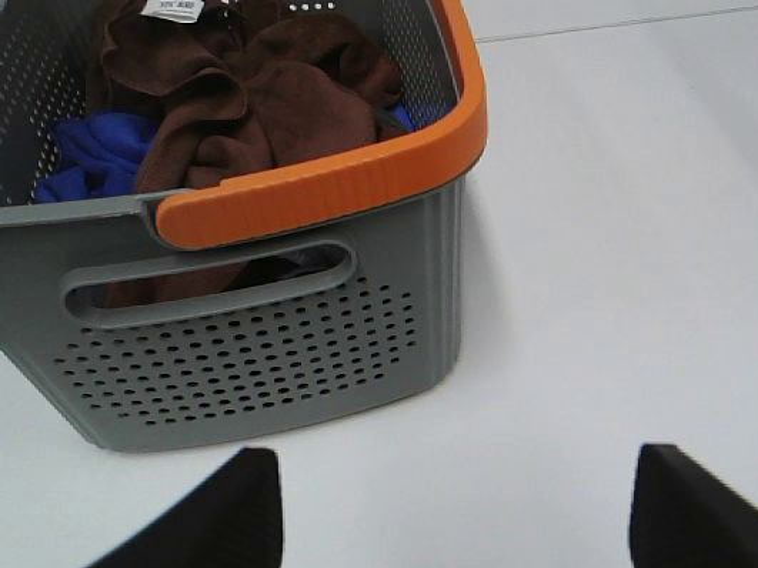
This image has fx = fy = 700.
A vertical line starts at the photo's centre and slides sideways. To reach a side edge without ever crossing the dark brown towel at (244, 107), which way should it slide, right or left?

Right.

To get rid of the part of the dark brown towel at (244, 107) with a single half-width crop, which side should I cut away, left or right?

Left.

